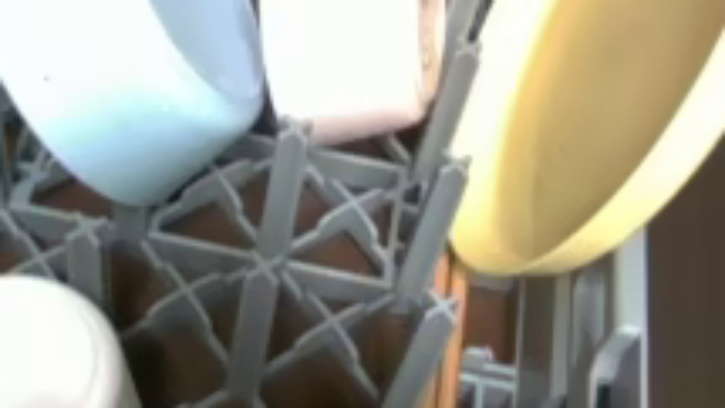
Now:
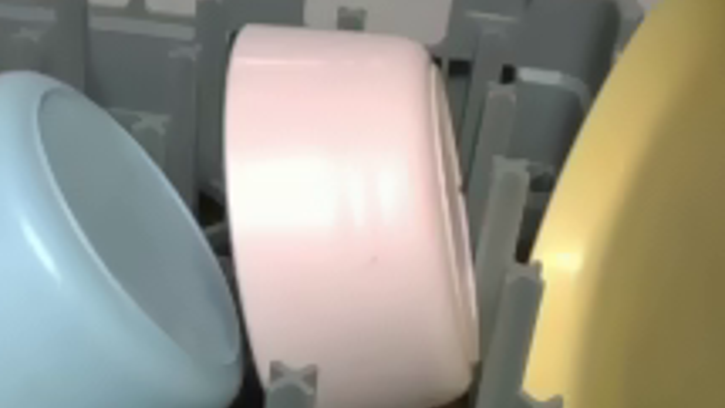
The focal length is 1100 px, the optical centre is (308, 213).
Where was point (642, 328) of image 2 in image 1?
[560, 78]
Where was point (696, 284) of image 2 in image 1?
[600, 57]
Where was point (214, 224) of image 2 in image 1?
out of view
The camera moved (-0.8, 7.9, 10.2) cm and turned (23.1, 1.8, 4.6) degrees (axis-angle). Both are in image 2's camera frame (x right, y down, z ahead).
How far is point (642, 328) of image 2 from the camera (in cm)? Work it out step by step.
Same point in image 1: (560, 78)
Lens distortion: small
With the camera's turn undone = (560, 78) rotated by (-23.1, -1.8, -4.6) degrees = (537, 510)
Disparity in y = 510 - 328 = 182 px
Pixels from centre = 510 - 213 = 297 px
Depth = (focal length · move down - pixels from centre · move ahead) / disparity = (1100 · 7.9 - 297 · 10.2) / 182 = (8690 - 3029.4) / 182 = 5660.6 / 182 = 31.1 cm
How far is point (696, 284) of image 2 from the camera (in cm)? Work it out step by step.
Same point in image 1: (600, 57)
Lens distortion: small
With the camera's turn undone = (600, 57) rotated by (-23.1, -1.8, -4.6) degrees = (573, 485)
Disparity in y = 485 - 284 = 201 px
Pixels from centre = 485 - 213 = 272 px
Depth = (focal length · move down - pixels from centre · move ahead) / disparity = (1100 · 7.9 - 272 · 10.2) / 201 = (8690 - 2774.4) / 201 = 5915.6 / 201 = 29.4 cm
